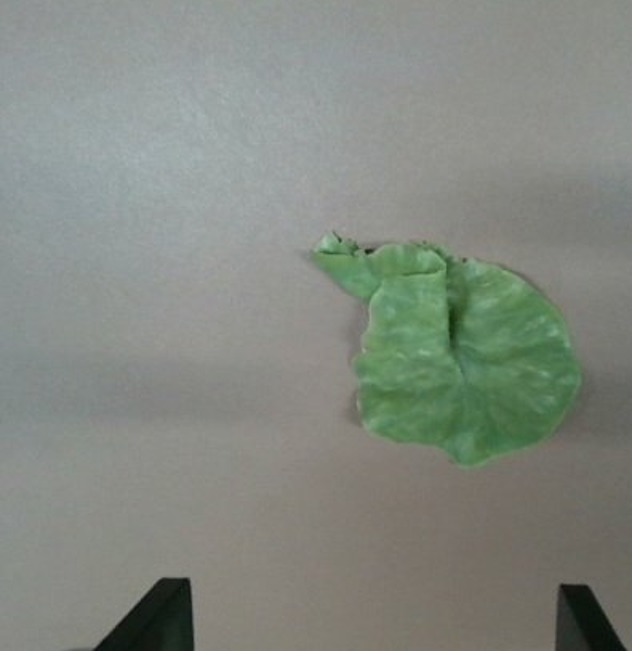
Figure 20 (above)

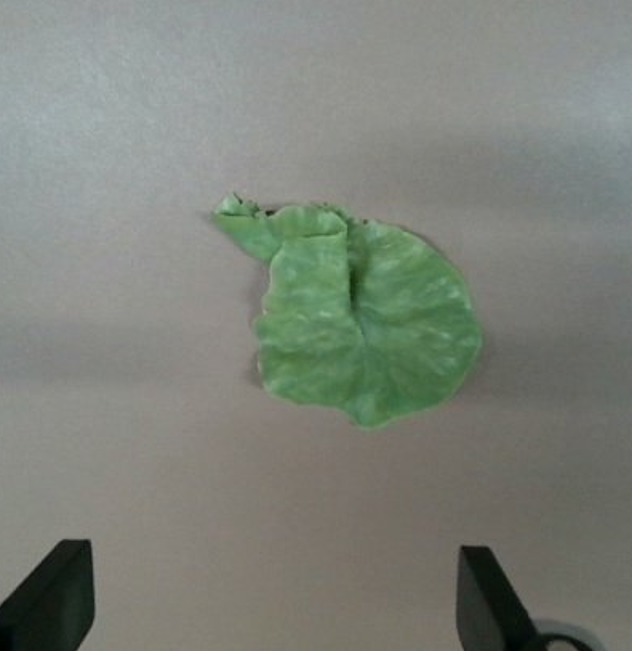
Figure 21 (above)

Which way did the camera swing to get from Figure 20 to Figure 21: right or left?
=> right
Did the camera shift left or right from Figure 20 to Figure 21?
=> right
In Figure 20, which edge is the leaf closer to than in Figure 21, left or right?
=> right
